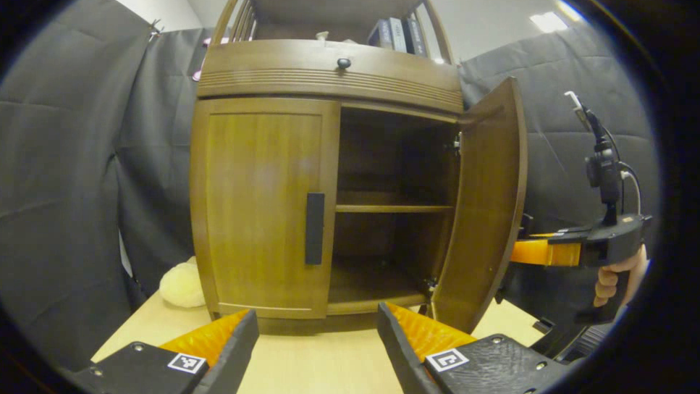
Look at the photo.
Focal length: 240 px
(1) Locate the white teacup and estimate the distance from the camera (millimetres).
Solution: White teacup not found
